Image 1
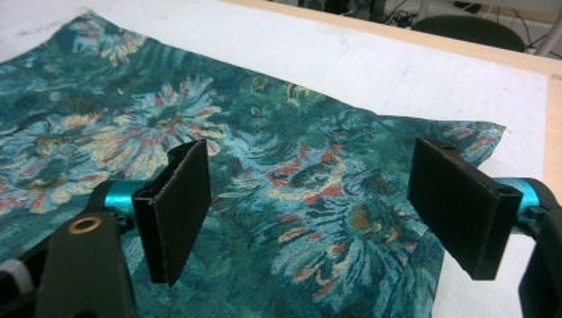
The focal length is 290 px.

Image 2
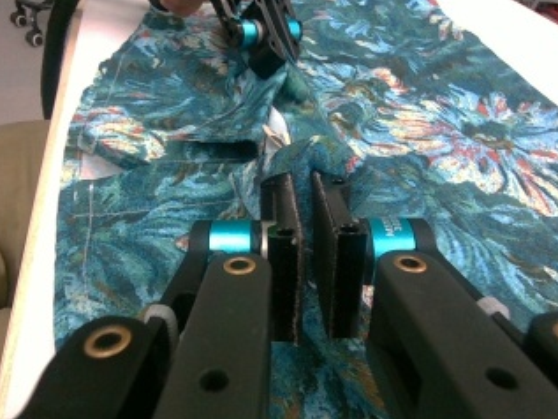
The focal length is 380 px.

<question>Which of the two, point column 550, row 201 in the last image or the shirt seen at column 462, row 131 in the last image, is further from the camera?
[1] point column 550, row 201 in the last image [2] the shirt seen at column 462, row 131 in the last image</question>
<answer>2</answer>
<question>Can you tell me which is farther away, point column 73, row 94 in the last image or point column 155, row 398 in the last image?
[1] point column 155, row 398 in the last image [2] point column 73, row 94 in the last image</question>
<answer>2</answer>
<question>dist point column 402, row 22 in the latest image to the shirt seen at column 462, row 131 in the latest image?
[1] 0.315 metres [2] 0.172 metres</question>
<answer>2</answer>
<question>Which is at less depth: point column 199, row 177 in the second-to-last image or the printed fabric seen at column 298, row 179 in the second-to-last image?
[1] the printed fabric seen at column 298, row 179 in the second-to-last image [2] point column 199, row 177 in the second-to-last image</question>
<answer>2</answer>
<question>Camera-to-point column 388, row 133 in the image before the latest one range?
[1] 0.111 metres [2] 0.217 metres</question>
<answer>2</answer>
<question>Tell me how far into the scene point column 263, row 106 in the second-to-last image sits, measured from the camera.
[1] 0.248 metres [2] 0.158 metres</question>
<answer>1</answer>
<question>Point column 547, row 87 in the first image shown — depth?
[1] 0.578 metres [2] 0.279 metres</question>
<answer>2</answer>
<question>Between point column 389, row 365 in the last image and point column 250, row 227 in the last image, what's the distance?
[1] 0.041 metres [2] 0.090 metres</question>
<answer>1</answer>
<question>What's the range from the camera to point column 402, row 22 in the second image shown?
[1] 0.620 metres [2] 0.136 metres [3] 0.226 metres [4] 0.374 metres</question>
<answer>4</answer>
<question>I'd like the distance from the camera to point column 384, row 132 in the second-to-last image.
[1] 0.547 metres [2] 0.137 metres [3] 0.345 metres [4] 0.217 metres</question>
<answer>4</answer>
